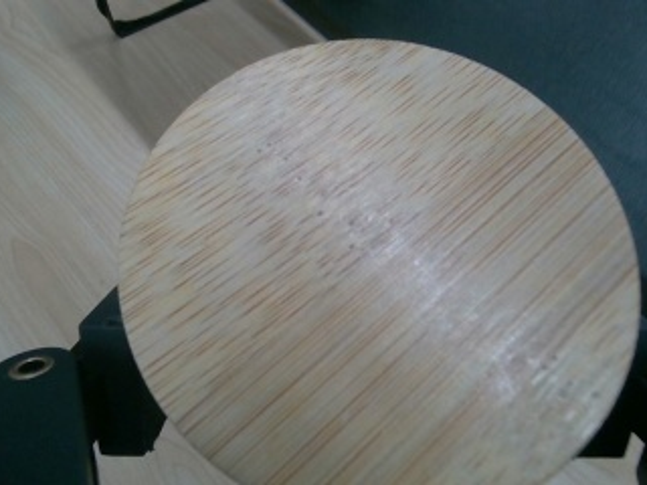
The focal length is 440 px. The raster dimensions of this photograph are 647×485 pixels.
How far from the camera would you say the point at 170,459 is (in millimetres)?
309

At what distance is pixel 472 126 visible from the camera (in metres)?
0.075

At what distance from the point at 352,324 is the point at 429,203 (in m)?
0.023

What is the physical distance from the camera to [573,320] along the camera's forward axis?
0.066m

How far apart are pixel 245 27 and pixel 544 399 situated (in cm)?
52.4

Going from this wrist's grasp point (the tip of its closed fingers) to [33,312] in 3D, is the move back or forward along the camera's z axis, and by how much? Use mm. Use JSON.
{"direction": "forward", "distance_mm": 231}

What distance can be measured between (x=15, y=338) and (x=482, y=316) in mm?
383

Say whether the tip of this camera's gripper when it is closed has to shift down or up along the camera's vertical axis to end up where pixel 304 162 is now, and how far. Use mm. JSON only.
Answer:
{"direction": "up", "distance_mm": 22}

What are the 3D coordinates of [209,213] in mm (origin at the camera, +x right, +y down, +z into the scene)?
(-18, -5, 68)

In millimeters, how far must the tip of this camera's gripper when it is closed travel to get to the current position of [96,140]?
392

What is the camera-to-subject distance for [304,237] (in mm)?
67

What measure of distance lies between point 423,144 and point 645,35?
196 millimetres

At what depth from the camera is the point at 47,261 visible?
0.362 meters

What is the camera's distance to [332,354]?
62mm

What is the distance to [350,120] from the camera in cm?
7.4

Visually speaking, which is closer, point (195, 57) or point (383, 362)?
point (383, 362)

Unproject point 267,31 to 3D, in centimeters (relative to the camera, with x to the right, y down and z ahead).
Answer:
(-6.3, -24.0, 49.7)

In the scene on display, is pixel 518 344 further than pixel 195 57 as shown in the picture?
No

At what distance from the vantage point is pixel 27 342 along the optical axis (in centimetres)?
33.3

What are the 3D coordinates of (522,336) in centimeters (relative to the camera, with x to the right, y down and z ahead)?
(2.9, 1.4, 6.5)

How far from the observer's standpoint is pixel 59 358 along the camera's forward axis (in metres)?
0.073

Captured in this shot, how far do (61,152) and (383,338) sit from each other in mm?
440

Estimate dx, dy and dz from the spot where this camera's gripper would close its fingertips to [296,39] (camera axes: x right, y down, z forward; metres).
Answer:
(-0.036, -0.239, 0.383)
